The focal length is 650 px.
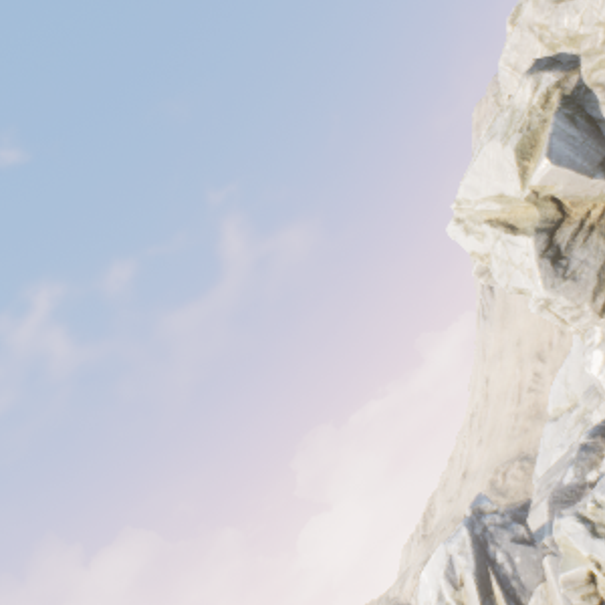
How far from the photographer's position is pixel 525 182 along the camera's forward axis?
79.1 feet

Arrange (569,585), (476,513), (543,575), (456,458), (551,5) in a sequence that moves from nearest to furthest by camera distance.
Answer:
(569,585) → (543,575) → (551,5) → (476,513) → (456,458)

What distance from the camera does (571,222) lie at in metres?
23.9

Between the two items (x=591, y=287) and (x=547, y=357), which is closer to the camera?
(x=591, y=287)

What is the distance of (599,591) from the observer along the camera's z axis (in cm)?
1878

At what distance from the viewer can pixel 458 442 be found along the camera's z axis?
7538cm

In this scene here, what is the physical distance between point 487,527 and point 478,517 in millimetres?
588

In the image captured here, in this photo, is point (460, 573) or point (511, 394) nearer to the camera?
point (460, 573)

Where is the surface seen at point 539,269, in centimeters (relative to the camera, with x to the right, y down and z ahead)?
(899, -127, 2442)

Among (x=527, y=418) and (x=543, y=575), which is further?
(x=527, y=418)

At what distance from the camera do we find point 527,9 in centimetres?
2443

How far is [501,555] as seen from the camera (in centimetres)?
2330

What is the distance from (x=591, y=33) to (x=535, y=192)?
559 centimetres

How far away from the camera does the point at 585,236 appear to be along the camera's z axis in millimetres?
23842

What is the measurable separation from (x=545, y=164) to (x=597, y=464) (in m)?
10.4

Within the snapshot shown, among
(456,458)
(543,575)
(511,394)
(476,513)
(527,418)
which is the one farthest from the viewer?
(456,458)

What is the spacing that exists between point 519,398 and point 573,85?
34.7 metres

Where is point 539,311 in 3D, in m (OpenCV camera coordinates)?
(9.67, 0.35, 26.30)

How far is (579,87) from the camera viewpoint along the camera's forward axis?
22896 mm

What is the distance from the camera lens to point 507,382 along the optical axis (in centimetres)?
5873

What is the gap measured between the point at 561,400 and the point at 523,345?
2545 cm

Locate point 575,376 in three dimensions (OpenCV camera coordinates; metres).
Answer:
(13.50, 3.60, 31.89)

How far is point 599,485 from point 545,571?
11.7 feet
